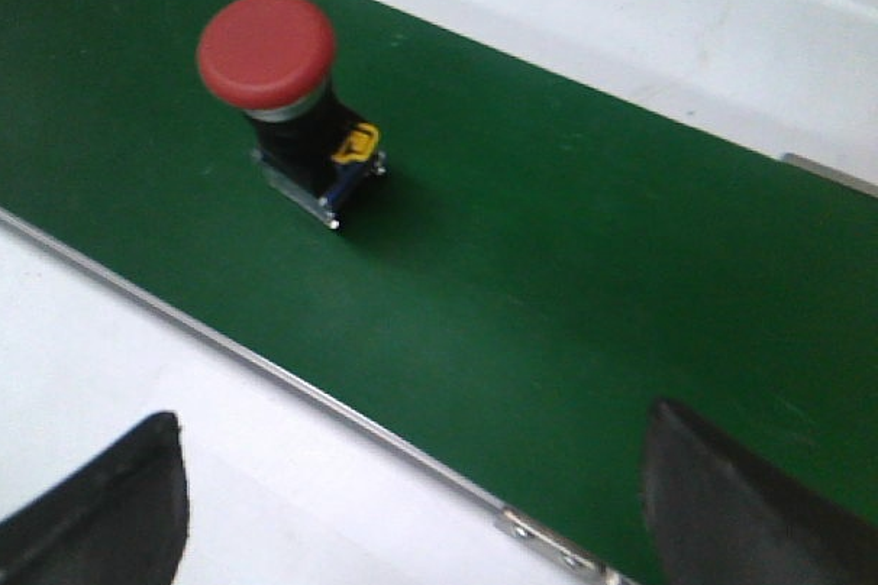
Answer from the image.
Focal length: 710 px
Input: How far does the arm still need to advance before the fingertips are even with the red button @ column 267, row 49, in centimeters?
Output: Estimated 8.6 cm.
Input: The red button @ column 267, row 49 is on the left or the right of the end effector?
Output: Left!
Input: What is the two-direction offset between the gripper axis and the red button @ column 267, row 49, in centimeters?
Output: You'd move 3.9 cm to the left and 5.9 cm up.
